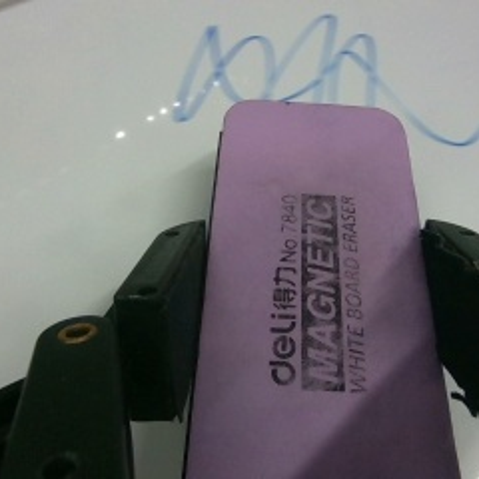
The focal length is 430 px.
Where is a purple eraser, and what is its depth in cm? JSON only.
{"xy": [318, 406], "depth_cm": 7.5}
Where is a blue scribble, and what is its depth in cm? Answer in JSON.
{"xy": [356, 50], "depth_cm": 18.0}
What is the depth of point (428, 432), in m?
0.074
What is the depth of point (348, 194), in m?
0.096
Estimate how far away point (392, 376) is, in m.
0.078
